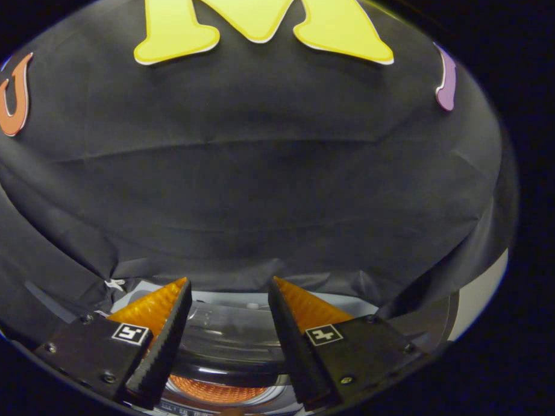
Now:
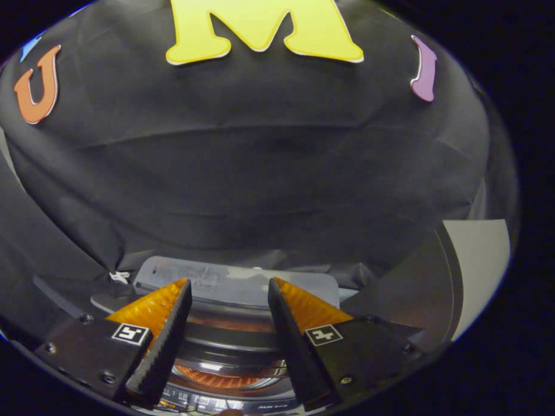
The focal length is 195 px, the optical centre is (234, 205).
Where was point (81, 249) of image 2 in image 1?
[75, 260]
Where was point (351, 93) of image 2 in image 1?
[371, 98]
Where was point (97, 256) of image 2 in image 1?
[91, 265]
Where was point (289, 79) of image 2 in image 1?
[297, 78]
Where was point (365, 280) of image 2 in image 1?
[365, 287]
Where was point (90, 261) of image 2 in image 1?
[84, 271]
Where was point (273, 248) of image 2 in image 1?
[271, 257]
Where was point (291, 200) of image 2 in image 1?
[293, 216]
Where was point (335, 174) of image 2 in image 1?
[344, 190]
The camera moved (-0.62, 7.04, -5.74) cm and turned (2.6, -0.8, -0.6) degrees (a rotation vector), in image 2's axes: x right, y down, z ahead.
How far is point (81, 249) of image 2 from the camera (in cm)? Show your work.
In image 1: (75, 260)
Lens distortion: too large to triangulate
Depth ≈ 70.3 cm
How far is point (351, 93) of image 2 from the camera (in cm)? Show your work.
In image 1: (371, 98)
Lens distortion: too large to triangulate
Depth ≈ 26.8 cm
